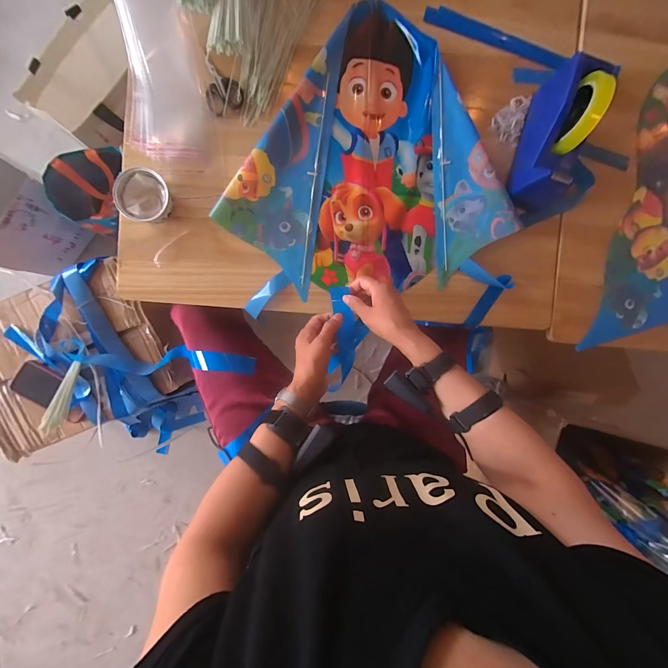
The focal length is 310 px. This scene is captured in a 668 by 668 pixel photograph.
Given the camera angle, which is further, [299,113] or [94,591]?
[94,591]

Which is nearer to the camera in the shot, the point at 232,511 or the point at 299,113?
the point at 232,511

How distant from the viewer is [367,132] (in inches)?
21.60

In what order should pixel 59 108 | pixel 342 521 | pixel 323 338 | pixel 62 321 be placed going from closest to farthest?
pixel 342 521 < pixel 323 338 < pixel 62 321 < pixel 59 108

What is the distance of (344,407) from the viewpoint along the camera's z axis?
66.6 centimetres

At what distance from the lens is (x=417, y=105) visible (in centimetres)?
55.4

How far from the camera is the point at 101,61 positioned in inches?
32.04

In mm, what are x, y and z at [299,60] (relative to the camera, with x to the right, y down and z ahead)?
(-59, -476, 532)

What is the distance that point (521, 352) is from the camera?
988mm

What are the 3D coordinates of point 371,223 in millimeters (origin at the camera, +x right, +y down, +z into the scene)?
(66, -199, 549)

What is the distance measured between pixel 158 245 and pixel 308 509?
0.48 metres

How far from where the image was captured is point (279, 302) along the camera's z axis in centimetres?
53.5

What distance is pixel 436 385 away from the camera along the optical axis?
1.366 feet

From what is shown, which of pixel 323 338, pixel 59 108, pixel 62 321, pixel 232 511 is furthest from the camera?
pixel 59 108

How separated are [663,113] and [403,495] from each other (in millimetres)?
874

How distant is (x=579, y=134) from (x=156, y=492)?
1.51 meters

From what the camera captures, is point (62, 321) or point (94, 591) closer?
point (62, 321)

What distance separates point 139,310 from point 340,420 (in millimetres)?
540

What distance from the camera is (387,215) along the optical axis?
55.0cm

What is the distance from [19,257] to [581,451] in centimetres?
158.2

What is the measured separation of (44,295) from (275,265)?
57.4cm

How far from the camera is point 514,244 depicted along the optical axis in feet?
1.91

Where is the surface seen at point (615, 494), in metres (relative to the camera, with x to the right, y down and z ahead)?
(0.620, 0.353, 0.673)
